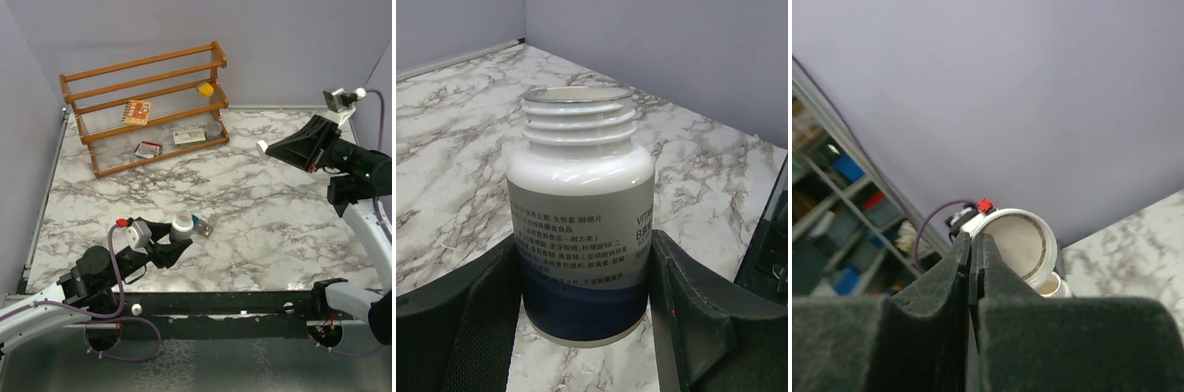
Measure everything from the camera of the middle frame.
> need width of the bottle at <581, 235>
47 millimeters
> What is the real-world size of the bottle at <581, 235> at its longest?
89 millimeters
